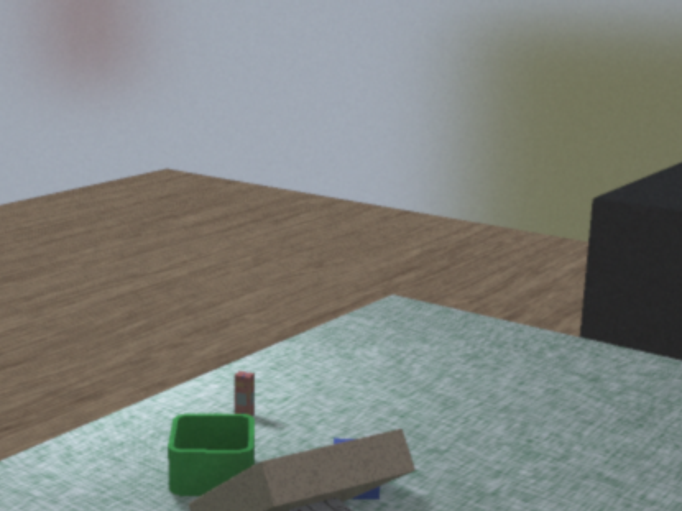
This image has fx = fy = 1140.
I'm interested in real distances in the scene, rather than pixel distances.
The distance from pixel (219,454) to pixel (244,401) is 193 mm.
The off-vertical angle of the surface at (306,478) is 36 degrees.
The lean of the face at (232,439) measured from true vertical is 0 degrees.
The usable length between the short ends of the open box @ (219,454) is 83 mm.
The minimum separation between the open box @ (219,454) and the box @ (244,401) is 93 mm.
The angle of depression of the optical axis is 16 degrees.
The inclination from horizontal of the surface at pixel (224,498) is 90 degrees.
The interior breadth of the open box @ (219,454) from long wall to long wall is 75 mm.
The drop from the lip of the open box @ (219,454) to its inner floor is 42 mm.
